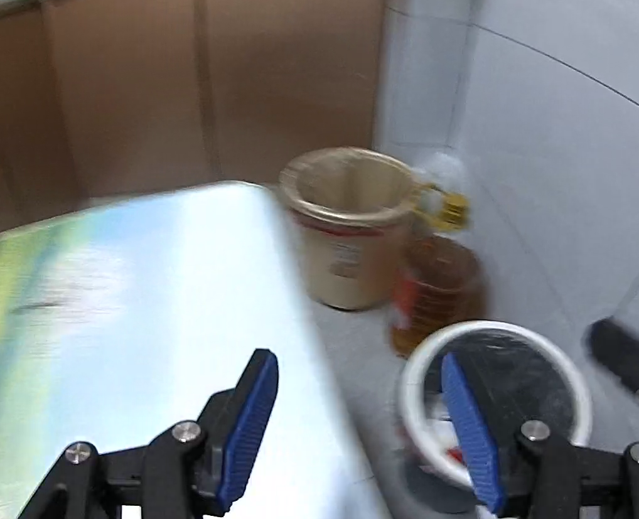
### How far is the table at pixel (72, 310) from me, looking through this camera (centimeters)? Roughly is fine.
~27 centimeters.

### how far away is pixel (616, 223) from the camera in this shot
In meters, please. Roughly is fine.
~0.35 meters.

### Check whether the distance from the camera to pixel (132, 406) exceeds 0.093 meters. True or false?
True.

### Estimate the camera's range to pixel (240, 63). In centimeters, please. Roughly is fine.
~86 centimeters.

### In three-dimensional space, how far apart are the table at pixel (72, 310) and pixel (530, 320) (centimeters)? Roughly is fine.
~62 centimeters.

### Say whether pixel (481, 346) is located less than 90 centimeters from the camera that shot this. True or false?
True.

